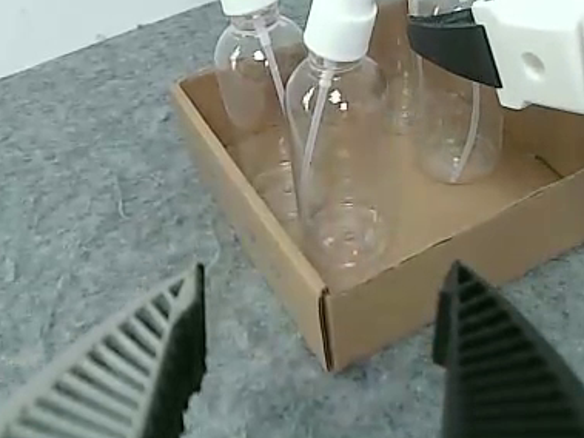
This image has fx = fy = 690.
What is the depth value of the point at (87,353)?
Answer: 0.104 m
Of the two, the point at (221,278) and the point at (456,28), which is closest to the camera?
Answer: the point at (456,28)
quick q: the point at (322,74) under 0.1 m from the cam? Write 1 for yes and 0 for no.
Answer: 0
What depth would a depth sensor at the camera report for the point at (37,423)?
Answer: 0.091 m
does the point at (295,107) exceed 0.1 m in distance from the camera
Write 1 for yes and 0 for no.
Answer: 1
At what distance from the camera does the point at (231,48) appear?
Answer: 0.260 m
